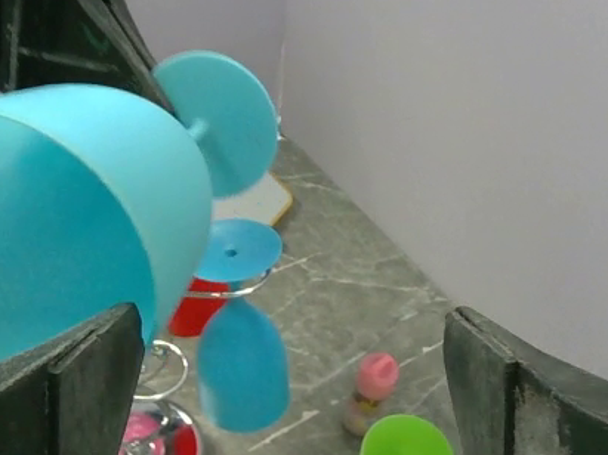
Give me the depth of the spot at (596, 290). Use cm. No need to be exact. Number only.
64

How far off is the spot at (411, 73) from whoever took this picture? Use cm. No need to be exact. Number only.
78

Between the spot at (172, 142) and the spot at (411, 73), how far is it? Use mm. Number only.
642

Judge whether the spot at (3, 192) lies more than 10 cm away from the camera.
yep

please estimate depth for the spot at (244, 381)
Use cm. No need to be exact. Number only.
46

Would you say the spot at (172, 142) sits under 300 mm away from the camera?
yep

